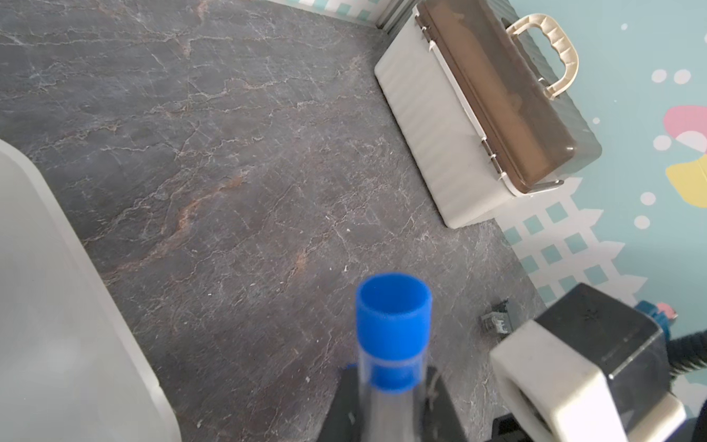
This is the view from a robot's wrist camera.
Pixel column 410, row 151 is how far from the camera? In mm, please.
Answer: Roughly 575mm.
What's the z-distance of pixel column 529, row 121 from the camera? In mm, please.
Answer: Roughly 428mm.
distance from camera to pixel column 44, row 236? In mm, please.
Answer: Roughly 226mm.
